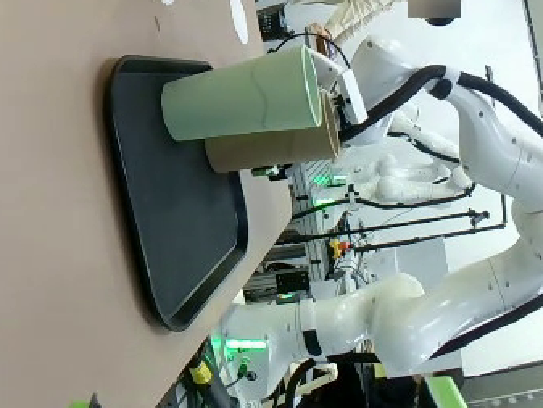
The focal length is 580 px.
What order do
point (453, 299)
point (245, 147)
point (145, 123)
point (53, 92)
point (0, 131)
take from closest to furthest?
1. point (0, 131)
2. point (53, 92)
3. point (145, 123)
4. point (245, 147)
5. point (453, 299)

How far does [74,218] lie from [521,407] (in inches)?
154.22

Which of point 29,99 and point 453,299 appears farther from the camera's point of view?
point 453,299

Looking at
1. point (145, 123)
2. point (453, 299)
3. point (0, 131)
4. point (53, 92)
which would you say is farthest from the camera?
point (453, 299)

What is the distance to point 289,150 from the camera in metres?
0.688

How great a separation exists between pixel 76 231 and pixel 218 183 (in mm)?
371

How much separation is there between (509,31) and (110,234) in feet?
11.293

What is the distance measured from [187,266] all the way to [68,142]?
23.4cm

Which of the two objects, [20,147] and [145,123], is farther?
[145,123]

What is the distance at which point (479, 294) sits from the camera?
0.954 meters

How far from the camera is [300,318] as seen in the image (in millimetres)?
1051

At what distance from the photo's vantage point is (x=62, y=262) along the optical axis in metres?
0.389

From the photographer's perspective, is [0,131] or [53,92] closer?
[0,131]

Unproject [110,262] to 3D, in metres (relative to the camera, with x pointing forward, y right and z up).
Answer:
(0.458, -0.130, -0.047)

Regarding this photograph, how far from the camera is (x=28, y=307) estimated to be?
0.340m

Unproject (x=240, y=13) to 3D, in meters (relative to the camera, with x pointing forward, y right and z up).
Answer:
(1.126, -0.061, 0.380)

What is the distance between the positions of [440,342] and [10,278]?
0.818 meters

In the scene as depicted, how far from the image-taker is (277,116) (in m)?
0.562

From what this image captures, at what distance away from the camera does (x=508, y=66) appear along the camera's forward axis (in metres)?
3.368

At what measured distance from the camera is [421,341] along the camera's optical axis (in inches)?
38.16

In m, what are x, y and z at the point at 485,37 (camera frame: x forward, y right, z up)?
(3.331, 1.317, 1.015)

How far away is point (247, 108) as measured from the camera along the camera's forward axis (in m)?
0.563

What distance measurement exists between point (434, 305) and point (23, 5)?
81.8 centimetres
